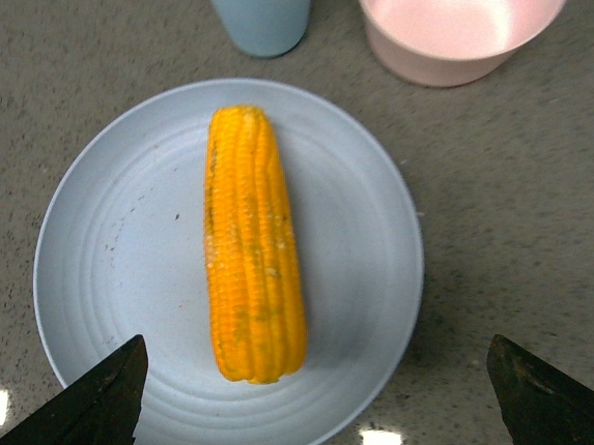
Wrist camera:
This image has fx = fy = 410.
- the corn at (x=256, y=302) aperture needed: 47 millimeters
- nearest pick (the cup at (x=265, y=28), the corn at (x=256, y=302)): The corn
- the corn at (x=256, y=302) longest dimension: 149 millimeters
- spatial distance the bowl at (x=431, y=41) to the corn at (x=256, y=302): 214 millimeters
